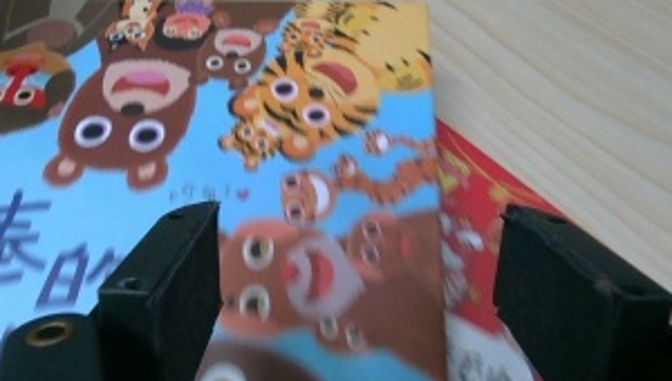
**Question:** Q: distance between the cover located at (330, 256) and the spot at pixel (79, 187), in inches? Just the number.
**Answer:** 3.1

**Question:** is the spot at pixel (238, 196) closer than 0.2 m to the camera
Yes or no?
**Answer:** Yes.

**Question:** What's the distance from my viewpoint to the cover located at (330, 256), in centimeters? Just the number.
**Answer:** 13.1

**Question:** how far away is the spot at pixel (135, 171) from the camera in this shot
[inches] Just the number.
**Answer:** 5.7

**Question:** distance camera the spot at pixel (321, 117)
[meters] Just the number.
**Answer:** 0.156

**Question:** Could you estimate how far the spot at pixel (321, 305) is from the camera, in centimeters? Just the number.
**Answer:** 12.4

